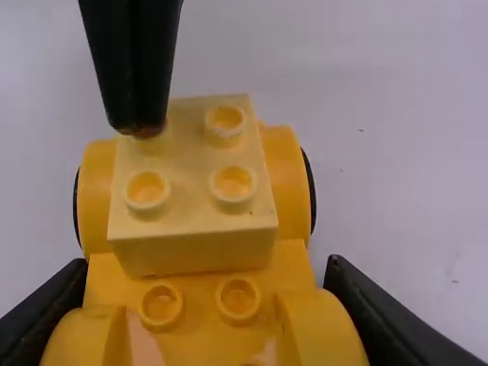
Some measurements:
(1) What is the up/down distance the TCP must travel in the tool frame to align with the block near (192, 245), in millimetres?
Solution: 22 up
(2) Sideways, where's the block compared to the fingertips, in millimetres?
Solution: 3 to the left
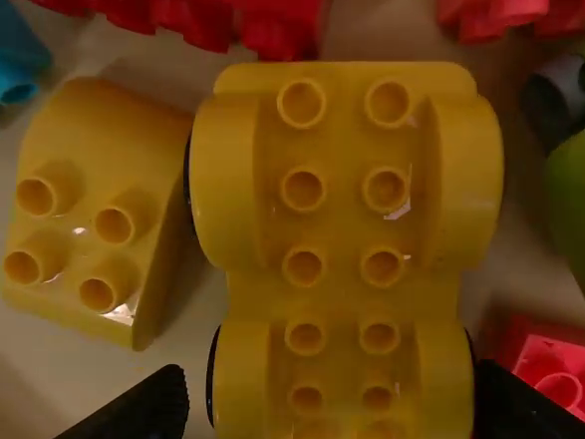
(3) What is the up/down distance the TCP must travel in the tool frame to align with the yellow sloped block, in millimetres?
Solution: 42 up
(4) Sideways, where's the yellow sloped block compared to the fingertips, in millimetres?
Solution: 52 to the left
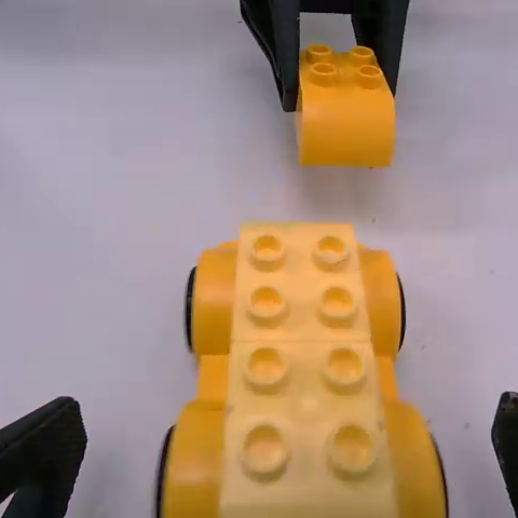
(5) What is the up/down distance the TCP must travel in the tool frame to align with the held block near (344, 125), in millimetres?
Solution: 52 up
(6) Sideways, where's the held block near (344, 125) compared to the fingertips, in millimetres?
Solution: 19 to the right
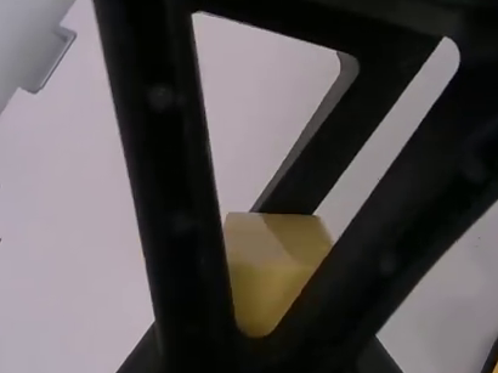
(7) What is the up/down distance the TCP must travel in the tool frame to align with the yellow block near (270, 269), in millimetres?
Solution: 28 up
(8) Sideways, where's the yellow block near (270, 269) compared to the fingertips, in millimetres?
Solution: 2 to the right
